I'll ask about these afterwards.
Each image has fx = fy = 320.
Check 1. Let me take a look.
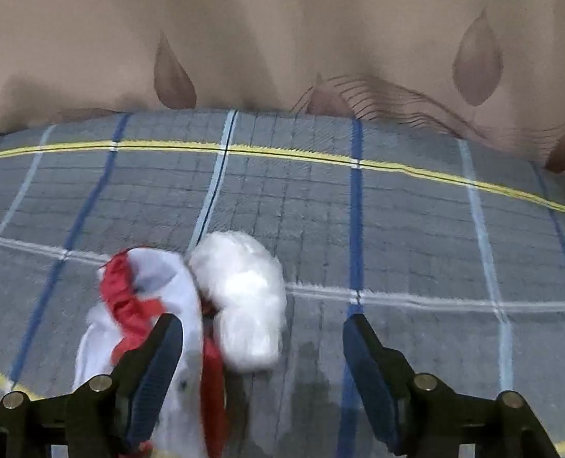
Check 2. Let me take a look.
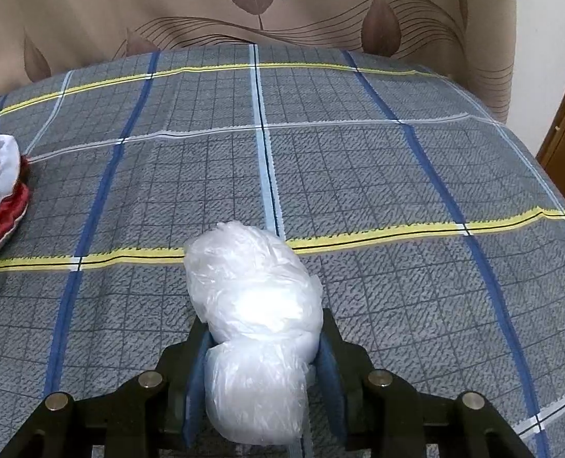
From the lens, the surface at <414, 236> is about 15.5 centimetres away.
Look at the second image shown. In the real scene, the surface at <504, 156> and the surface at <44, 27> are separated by 47.4 centimetres, point to point.
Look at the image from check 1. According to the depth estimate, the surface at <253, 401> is 14.7 centimetres from the camera.
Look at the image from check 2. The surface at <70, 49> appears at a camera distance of 26.5 centimetres.
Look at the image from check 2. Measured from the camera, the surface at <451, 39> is 31.7 centimetres away.
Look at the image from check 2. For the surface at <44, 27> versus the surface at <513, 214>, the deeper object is the surface at <44, 27>.
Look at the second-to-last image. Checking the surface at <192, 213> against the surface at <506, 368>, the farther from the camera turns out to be the surface at <192, 213>.
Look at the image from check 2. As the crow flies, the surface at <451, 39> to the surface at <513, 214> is 28.8 centimetres.
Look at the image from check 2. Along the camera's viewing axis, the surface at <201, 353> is 8.7 centimetres out.
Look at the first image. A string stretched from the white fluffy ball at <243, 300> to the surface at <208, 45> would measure 20.0 centimetres.
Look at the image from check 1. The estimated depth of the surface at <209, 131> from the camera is 25.5 centimetres.
